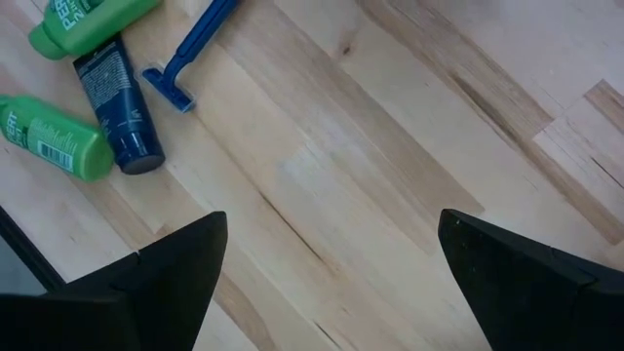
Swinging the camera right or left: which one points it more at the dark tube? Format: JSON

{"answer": "left"}

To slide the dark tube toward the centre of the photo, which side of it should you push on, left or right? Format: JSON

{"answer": "left"}

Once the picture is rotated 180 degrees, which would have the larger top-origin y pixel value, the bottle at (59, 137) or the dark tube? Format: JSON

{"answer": "the dark tube"}

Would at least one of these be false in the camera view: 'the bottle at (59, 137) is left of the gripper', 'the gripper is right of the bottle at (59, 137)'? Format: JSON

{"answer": "no"}

